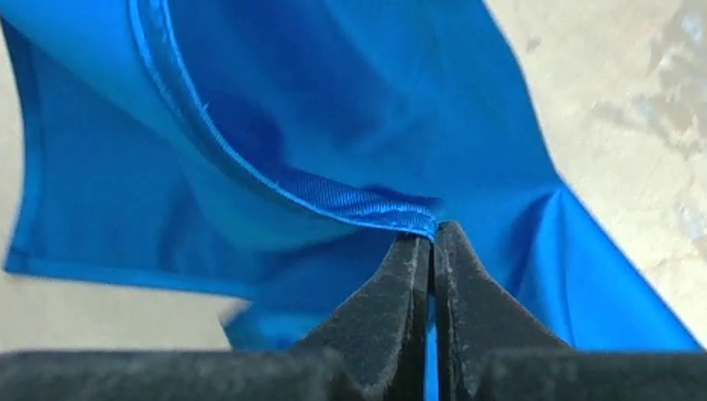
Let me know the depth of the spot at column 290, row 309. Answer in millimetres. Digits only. 332
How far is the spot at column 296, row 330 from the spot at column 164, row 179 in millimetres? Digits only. 99
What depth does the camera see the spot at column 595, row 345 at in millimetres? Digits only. 317
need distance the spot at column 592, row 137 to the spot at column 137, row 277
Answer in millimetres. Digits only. 258
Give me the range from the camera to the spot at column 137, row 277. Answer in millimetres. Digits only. 348
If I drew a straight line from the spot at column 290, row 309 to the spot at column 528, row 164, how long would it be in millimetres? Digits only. 140
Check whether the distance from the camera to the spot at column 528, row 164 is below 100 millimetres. Nope
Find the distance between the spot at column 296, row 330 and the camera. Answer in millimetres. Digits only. 325
